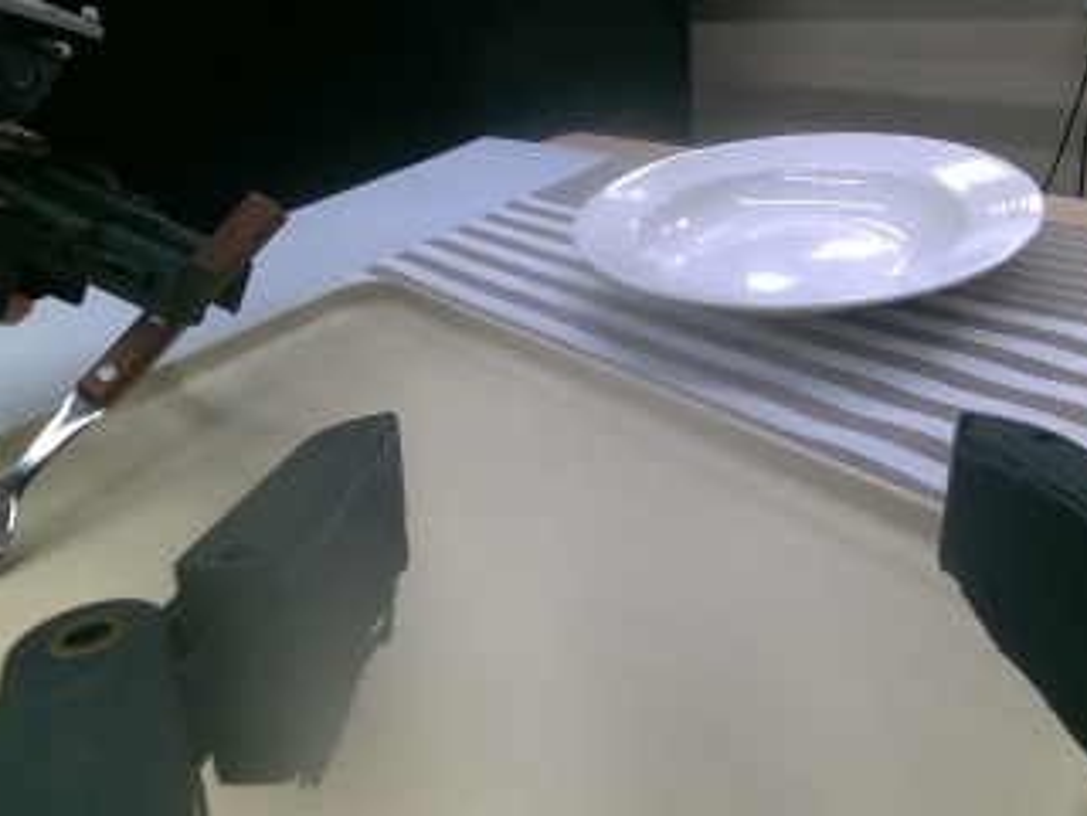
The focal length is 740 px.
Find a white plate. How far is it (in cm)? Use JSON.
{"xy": [827, 222], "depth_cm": 38.4}
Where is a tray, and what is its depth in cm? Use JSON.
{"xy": [691, 644], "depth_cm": 19.3}
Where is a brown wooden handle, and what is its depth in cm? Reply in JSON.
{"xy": [246, 229], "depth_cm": 27.2}
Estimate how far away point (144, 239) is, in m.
0.261
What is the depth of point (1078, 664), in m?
0.071
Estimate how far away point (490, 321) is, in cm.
33.6
